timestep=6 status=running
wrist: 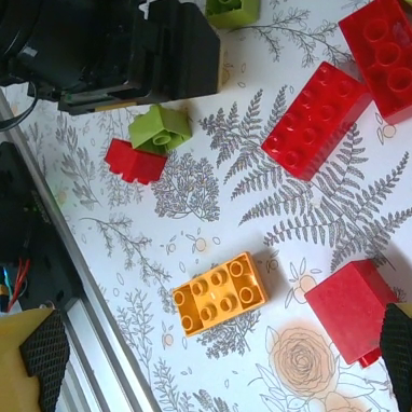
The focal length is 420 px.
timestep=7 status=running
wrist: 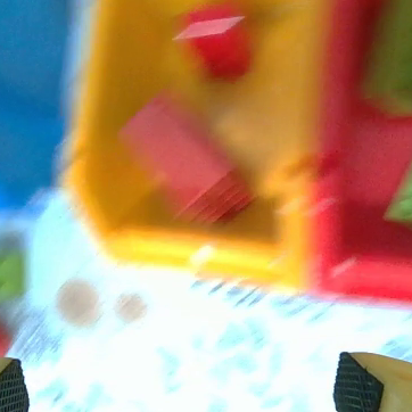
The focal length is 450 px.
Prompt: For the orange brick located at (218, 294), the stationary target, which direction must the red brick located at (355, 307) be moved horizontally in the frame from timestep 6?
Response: left

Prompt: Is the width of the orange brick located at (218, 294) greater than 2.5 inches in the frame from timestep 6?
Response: no

